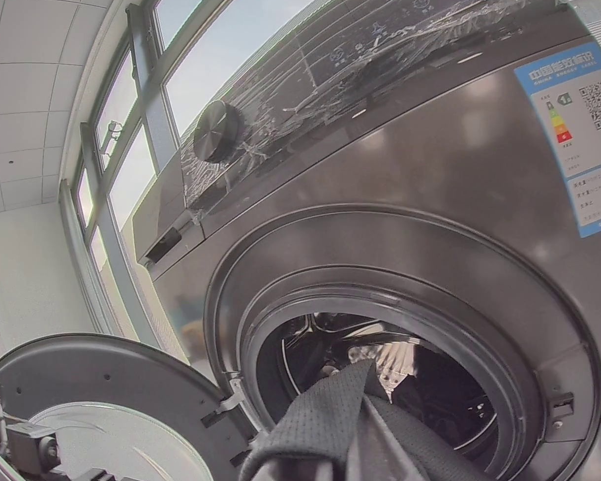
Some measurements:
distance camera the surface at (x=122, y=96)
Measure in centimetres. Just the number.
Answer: 177
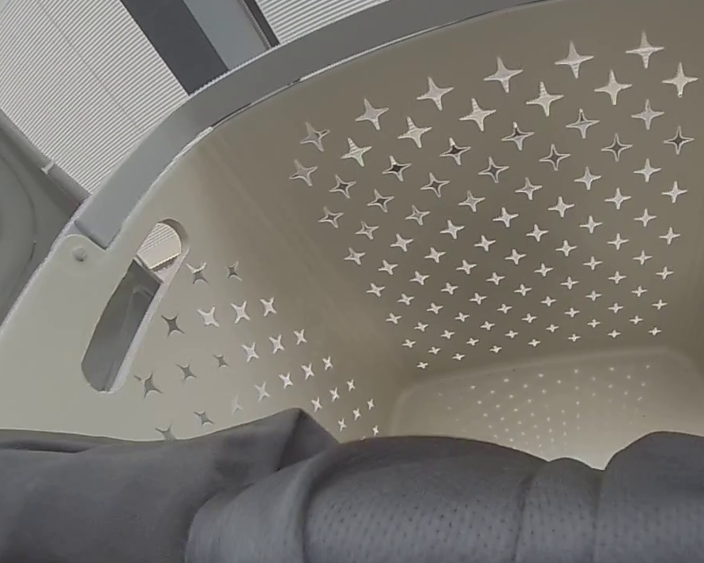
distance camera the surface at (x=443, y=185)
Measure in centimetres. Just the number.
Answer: 28
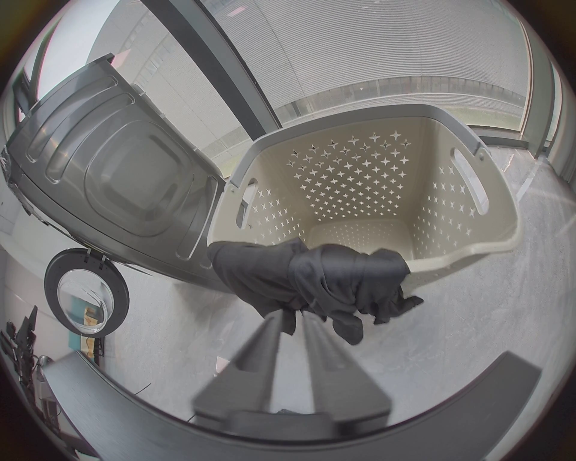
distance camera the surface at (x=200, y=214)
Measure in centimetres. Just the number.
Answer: 44
